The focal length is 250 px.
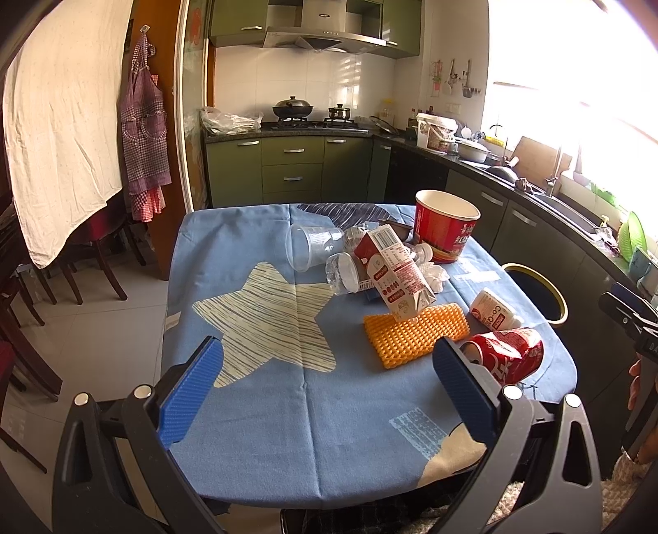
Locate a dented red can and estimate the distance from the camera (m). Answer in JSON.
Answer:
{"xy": [508, 357], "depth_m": 0.210}

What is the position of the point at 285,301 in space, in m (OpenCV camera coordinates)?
(-0.057, 0.046, 0.346)

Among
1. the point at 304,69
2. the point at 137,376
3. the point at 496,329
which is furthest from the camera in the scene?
the point at 304,69

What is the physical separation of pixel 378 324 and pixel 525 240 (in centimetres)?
85.2

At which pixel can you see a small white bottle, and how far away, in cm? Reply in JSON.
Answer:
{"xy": [492, 310], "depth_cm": 29.5}

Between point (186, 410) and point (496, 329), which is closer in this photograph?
point (186, 410)

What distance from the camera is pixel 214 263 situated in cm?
41.1

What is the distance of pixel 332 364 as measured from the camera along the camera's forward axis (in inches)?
10.67

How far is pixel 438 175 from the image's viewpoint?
1.192m

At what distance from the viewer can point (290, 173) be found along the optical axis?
69.89 inches

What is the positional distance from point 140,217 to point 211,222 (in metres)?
0.904

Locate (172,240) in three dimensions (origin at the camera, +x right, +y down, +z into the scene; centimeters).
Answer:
(-88.8, -16.4, 125.4)

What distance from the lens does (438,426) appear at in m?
0.205

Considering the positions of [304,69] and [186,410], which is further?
[304,69]

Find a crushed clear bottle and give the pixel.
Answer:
(346, 275)

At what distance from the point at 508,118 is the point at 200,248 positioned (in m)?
1.907

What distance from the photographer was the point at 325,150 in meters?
1.747

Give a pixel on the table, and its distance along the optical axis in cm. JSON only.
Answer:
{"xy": [255, 472], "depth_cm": 16.4}

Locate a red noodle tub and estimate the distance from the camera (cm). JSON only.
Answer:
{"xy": [446, 226], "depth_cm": 39.8}

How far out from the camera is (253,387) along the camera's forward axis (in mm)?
238

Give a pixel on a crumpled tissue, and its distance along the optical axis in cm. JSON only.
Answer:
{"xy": [435, 277], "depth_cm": 35.1}

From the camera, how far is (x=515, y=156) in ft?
3.550

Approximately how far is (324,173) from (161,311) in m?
1.492
